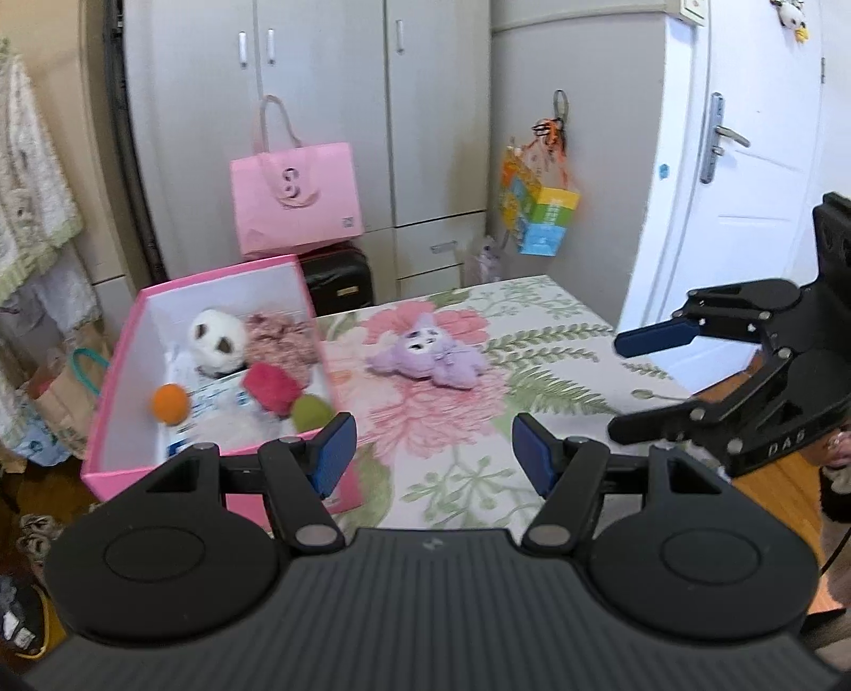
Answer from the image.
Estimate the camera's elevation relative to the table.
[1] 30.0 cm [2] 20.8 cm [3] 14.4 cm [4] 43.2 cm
[1] 30.0 cm
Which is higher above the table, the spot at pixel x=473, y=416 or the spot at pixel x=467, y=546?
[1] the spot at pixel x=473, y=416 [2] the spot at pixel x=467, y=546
[2] the spot at pixel x=467, y=546
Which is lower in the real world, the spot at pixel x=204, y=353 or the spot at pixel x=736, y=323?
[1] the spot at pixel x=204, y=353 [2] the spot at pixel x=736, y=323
[1] the spot at pixel x=204, y=353
